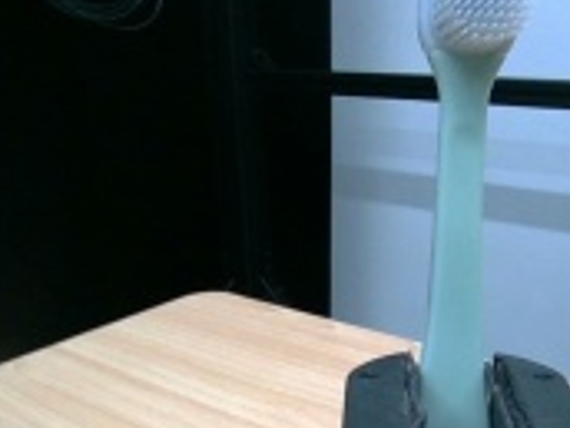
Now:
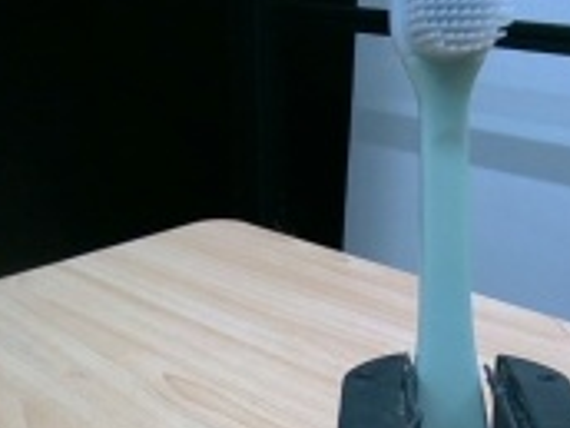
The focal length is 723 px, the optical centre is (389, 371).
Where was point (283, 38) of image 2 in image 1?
[261, 103]
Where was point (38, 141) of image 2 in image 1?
[26, 215]
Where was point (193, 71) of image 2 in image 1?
[176, 139]
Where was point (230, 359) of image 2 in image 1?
out of view
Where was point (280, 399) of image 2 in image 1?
out of view
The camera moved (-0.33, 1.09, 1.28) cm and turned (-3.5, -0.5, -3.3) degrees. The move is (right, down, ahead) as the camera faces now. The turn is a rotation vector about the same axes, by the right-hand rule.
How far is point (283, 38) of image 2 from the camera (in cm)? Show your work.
In image 1: (261, 103)
Lens distortion: small
Corrected for the turn = (261, 103) rotated by (3.5, 0.5, 3.3) degrees = (282, 45)
Parallax in y = 45 - 38 = 7 px, too small to triangulate
Estimated depth: about 137.7 cm
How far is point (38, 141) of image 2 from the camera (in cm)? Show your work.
In image 1: (26, 215)
Lens distortion: small
Corrected for the turn = (26, 215) rotated by (3.5, 0.5, 3.3) degrees = (39, 148)
Parallax in y = 148 - 141 = 7 px, too small to triangulate
Estimated depth: about 135.1 cm
